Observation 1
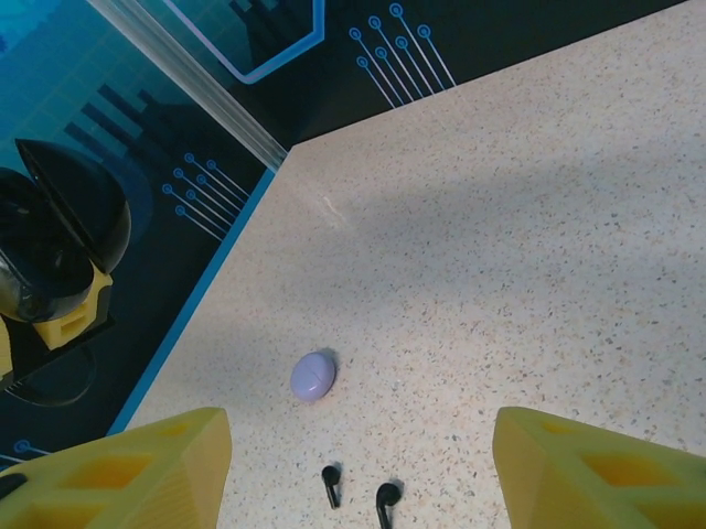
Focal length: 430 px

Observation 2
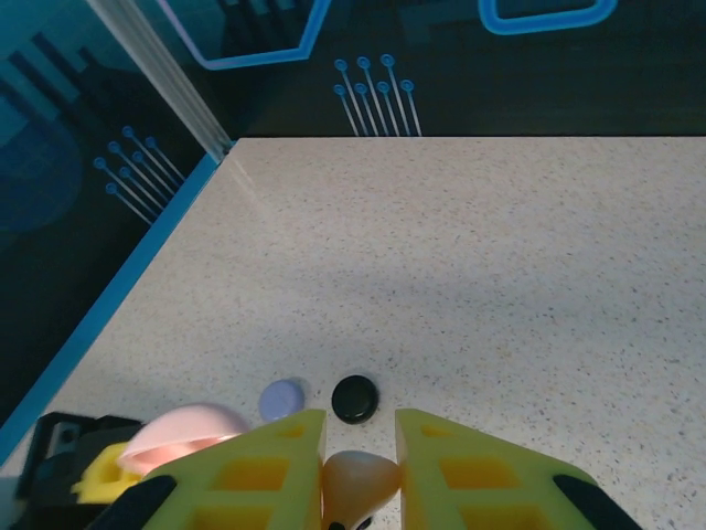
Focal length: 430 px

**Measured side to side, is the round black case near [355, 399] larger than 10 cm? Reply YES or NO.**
NO

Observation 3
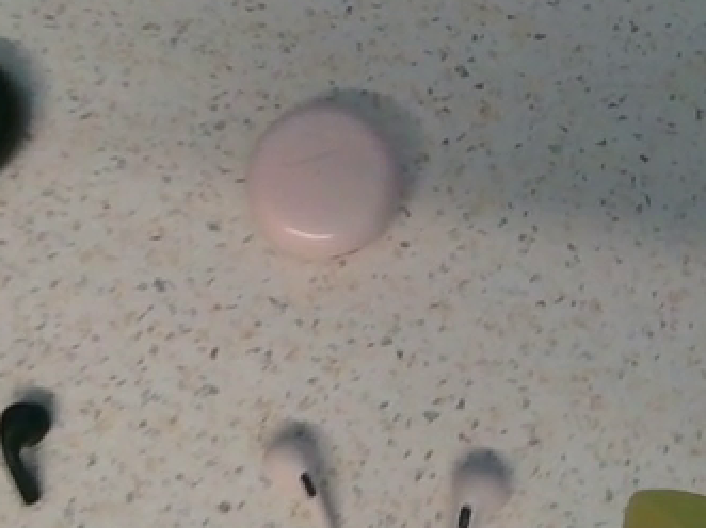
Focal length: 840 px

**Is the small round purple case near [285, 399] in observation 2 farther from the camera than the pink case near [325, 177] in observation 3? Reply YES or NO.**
YES

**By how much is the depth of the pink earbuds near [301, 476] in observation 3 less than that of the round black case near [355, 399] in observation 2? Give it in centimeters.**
18.6

